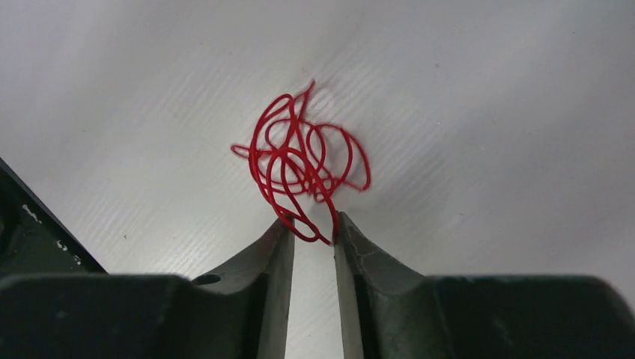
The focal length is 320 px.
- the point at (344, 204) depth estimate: 16.4 cm
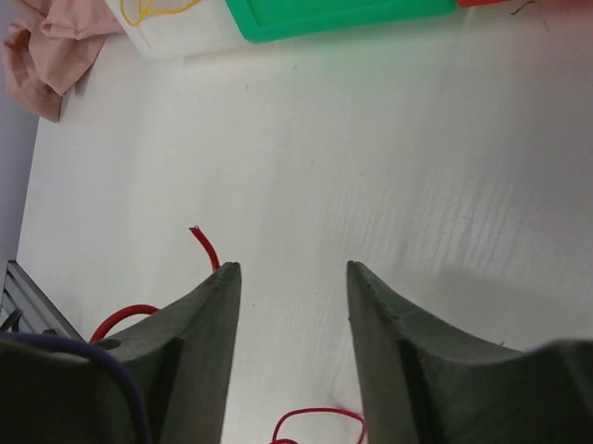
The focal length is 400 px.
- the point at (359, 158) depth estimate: 20.9 cm
